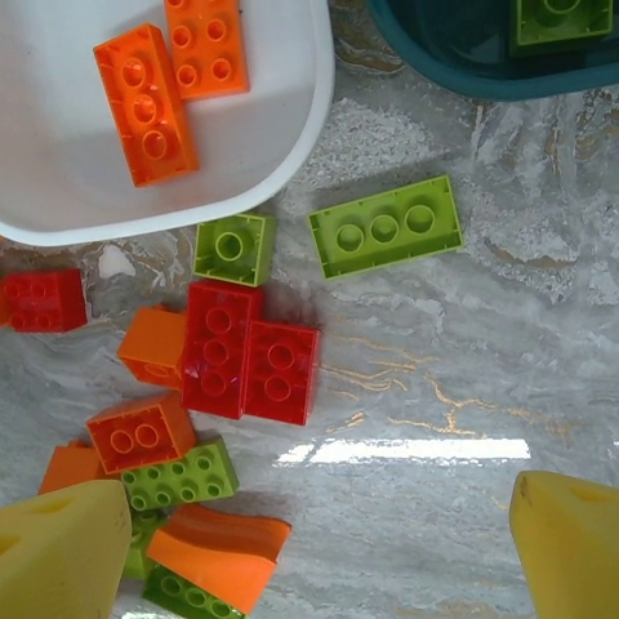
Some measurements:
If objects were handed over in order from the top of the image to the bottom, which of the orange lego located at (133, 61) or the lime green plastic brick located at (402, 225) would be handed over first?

The orange lego

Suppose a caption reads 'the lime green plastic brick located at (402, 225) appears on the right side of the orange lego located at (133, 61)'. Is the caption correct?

Yes

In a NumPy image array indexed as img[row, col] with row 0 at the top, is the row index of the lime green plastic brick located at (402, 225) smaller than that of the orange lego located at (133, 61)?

No

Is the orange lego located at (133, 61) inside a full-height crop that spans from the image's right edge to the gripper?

No

